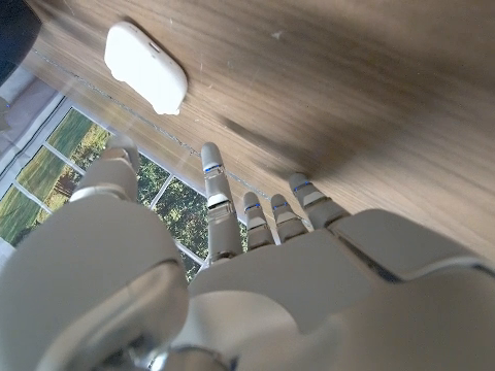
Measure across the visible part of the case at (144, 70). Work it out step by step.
Actual span ≈ 3.5 cm
Endpoints: (131, 86), (162, 50)
Span in the image = √((162 - 131)² + (86 - 50)²) = 48 px
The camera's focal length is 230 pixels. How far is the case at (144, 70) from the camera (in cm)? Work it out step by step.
Distance = focal length · actual span / span in the image = 230 · 3.5 / 48 = 16.8 cm
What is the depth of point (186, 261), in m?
0.573
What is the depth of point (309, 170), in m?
0.178
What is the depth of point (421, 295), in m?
0.051
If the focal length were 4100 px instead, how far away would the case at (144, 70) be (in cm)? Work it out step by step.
Distance = focal length · actual span / span in the image = 4100 · 3.5 / 48 = 299.0 cm
